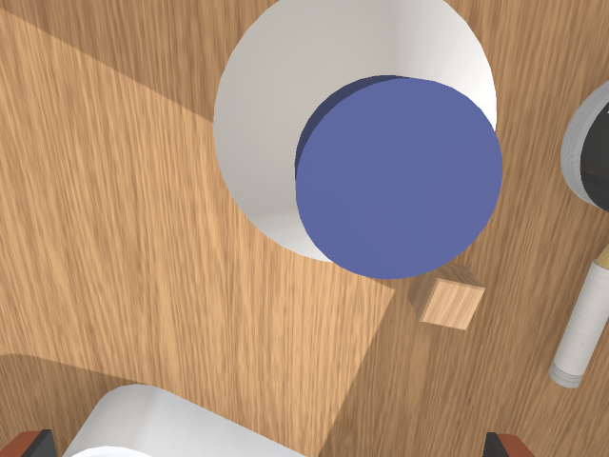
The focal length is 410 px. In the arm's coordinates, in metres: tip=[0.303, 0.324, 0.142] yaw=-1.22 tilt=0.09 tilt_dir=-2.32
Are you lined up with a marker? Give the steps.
Marker: pixel (583, 326)
Where the gripper would land: (280, 246)
Offset right in the image ≈ 0.167 m
Offset up in the image ≈ -0.045 m
Image right, in the arm's axes = (cos(yaw), sin(yaw)) = (cos(-1.22), sin(-1.22)) = (0.344, -0.939)
Image up, in the arm's axes = (-sin(yaw), cos(yaw)) = (0.939, 0.344)
Move = offset right × image right + offset up × image up = 0.167 × (0.344, -0.939) + (-0.045) × (0.939, 0.344) = (0.015, -0.172) m
Goal = tip + move = (0.303, 0.324) + (0.015, -0.172) = (0.318, 0.152) m
Distance to move = √(0.015² + (-0.172)²) = 0.173 m
Lined up (within 0.02 m)? 0.173 ≥ 0.02, so no
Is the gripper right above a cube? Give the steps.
Cube: pixel (446, 295)
Where the gripper would land: (280, 246)
Offset right in the image ≈ 0.082 m
Offset up in the image ≈ -0.016 m
Image right, in the arm's axes = (cos(yaw), sin(yaw)) = (cos(-1.22), sin(-1.22)) = (0.344, -0.939)
Image up, in the arm's axes = (-sin(yaw), cos(yaw)) = (0.939, 0.344)
Move = offset right × image right + offset up × image up = 0.082 × (0.344, -0.939) + (-0.016) × (0.939, 0.344) = (0.013, -0.083) m
Goal = tip + move = (0.303, 0.324) + (0.013, -0.083) = (0.316, 0.241) m
Distance to move = √(0.013² + (-0.083)²) = 0.084 m
Lined up (within 0.02 m)? 0.084 ≥ 0.02, so no
